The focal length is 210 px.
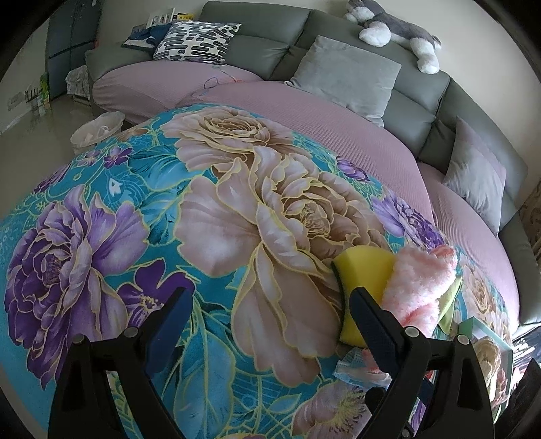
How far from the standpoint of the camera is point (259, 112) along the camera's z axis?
0.41m

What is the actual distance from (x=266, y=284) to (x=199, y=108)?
366 millimetres

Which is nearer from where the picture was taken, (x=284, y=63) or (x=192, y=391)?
(x=192, y=391)

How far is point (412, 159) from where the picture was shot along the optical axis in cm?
59.3

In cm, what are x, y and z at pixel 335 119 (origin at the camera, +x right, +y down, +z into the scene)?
(18.5, -32.1, 50.3)

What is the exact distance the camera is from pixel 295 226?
22.2 cm

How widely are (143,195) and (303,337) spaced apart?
21.4 cm

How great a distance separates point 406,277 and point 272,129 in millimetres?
327

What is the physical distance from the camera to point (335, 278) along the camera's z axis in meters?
0.20

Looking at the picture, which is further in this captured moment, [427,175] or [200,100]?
[427,175]

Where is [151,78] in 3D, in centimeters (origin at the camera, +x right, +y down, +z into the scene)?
(-45.2, -59.1, 53.0)

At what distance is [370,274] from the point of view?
0.17m

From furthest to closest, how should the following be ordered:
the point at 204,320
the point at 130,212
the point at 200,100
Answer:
the point at 200,100 → the point at 130,212 → the point at 204,320

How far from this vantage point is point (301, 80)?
2.069ft

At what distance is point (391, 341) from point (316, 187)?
0.23 meters

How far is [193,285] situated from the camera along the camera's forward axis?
0.523ft

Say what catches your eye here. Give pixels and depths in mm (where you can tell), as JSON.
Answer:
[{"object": "plush dog", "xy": [395, 26]}, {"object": "pink cloth", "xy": [419, 283], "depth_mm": 138}, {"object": "yellow sponge", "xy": [365, 270], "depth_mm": 174}, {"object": "grey sofa", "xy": [422, 101], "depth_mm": 625}, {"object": "floral cover", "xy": [135, 236], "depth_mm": 167}]

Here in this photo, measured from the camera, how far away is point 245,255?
0.19m
